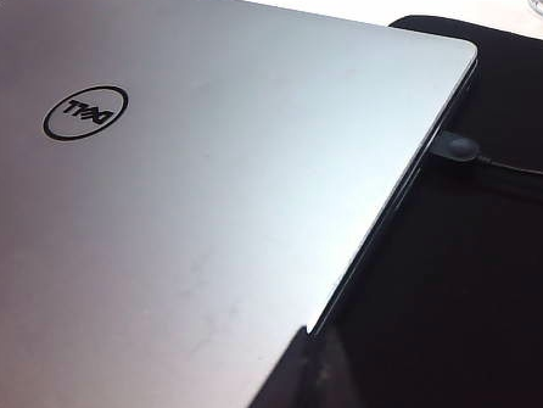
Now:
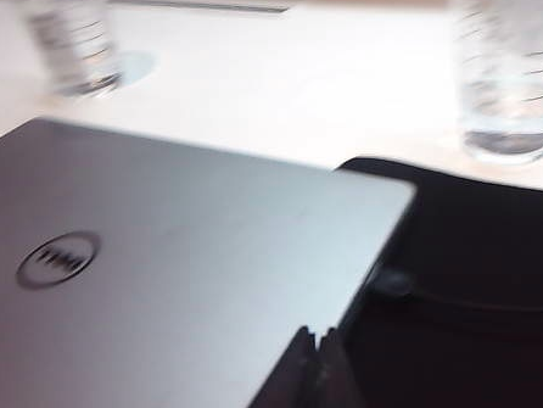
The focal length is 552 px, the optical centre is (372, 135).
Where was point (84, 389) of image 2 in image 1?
[119, 244]
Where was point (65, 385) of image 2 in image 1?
[98, 240]
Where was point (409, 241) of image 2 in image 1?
[473, 105]
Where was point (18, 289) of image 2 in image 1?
[45, 141]
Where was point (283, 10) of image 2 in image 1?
out of view
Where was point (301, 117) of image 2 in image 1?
out of view
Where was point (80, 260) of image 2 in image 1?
[110, 113]
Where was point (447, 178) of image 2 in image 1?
[515, 39]
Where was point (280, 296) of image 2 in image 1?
[331, 156]
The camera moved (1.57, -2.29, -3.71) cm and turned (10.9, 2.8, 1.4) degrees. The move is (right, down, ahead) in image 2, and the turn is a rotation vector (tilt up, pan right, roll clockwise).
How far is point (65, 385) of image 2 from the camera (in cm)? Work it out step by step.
Same point in image 1: (98, 240)
Lens distortion: small
Corrected for the turn = (98, 240) rotated by (-10.9, -2.8, -1.4) degrees = (50, 367)
Disparity in y = 367 − 385 = -18 px
Pixels from centre = 367 − 135 = 232 px
Depth = (focal length × move down − pixels from centre × move ahead) / disparity = (552 × (-2.29) − 232 × (-3.71)) / (-18) = (-1264.08 − (-860.72)) / (-18) = -403.36 / (-18) = 22.4 cm
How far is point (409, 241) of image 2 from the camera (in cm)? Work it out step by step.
Same point in image 1: (473, 105)
Lens distortion: small
Corrected for the turn = (473, 105) rotated by (-10.9, -2.8, -1.4) degrees = (446, 208)
Disparity in x = 446 − 409 = 37 px
Pixels from centre = 446 − 372 = 74 px
Depth = (focal length × move right − pixels from centre × move ahead) / disparity = (552 × 1.57 − 74 × (-3.71)) / 37 = (866.64 − (-274.54)) / 37 = 1141.18 / 37 = 30.8 cm
